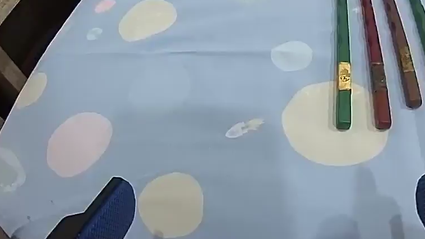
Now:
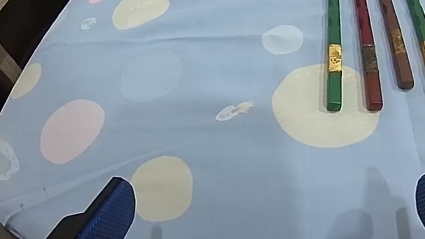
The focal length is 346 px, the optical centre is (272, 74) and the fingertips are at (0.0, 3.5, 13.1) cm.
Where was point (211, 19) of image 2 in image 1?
[220, 33]
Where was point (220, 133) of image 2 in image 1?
[229, 149]
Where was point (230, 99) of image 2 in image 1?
[239, 115]
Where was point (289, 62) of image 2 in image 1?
[298, 79]
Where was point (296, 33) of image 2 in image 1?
[305, 49]
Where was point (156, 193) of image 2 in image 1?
[166, 209]
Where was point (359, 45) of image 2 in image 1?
[368, 62]
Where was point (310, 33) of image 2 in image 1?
[319, 50]
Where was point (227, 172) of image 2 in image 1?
[237, 189]
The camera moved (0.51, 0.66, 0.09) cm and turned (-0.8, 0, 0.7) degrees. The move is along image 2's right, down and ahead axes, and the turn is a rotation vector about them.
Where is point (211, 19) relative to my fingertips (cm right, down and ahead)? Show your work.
Match in image 1: (220, 33)
Lens distortion: small
With the camera's turn undone = (220, 33) rotated by (0.8, 0, -0.7) degrees = (219, 29)
Shift in y = 29 - 19 = 10 px
Pixels from centre = 29 - 74 = -45 px
Depth = (focal length * move down - pixels from centre * move ahead) / shift = (346 * 0.66 - (-45) * 0.09) / 10 = (228.36 - (-4.05)) / 10 = 232.41 / 10 = 23.2 cm
Right of the camera ≈ -4.2 cm
Down from the camera ≈ -3.8 cm
From the fingertips = (right, down, depth) - fingertips = (-4.2, -3.8, 23.2) - (0.0, 3.5, 13.1) = (-4.2, -7.3, 10.1) cm
If I closed now, would that point be between the fingertips? no
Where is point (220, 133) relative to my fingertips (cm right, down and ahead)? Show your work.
Match in image 1: (229, 149)
Lens distortion: too large to triangulate
Depth by eye ≈ 17.0 cm
Right of the camera = (x - centre x) * depth / focal length = (220 - 272) * 17.0 / 346 = -2.6 cm
Down from the camera = (y - centre y) * depth / focal length = (133 - 74) * 17.0 / 346 = 2.9 cm
From the fingertips = (right, down, depth) - fingertips = (-2.6, 2.9, 17.0) - (0.0, 3.5, 13.1) = (-2.6, -0.6, 3.9) cm
If I closed now, would that point be between the fingertips? no
